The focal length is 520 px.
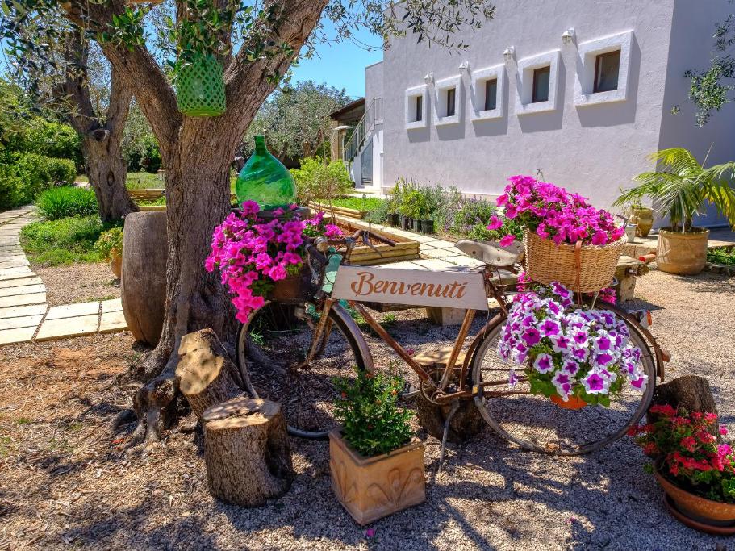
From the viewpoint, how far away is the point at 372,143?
18033 mm

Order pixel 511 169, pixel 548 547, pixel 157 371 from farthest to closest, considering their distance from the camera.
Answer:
1. pixel 511 169
2. pixel 157 371
3. pixel 548 547

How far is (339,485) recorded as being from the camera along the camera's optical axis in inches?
94.4

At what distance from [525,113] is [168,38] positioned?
26.6 ft

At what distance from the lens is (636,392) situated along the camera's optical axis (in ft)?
11.5

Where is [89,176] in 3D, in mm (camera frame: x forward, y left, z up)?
(9875, 5229, 1871)

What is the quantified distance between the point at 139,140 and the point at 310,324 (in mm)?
24830

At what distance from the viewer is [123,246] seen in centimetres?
407

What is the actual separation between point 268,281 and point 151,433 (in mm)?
1115

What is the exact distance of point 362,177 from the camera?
63.9 feet

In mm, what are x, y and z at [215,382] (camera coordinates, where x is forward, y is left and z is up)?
(2699, 786, -557)

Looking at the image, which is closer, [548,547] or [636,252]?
[548,547]

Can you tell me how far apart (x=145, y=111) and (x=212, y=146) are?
545 mm

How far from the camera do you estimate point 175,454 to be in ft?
9.21

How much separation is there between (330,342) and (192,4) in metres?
2.82

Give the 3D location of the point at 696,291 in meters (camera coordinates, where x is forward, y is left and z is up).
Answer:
(5.91, -3.83, -0.19)

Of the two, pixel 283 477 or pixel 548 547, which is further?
pixel 283 477

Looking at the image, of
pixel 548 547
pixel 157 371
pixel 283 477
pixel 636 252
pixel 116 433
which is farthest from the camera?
pixel 636 252

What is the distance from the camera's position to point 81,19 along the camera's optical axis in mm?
2896

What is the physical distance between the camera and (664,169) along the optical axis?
7.54 m

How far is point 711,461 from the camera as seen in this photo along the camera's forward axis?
2.21 m

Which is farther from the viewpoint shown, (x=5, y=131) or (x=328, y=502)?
(x=5, y=131)

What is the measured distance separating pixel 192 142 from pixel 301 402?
1.77 metres
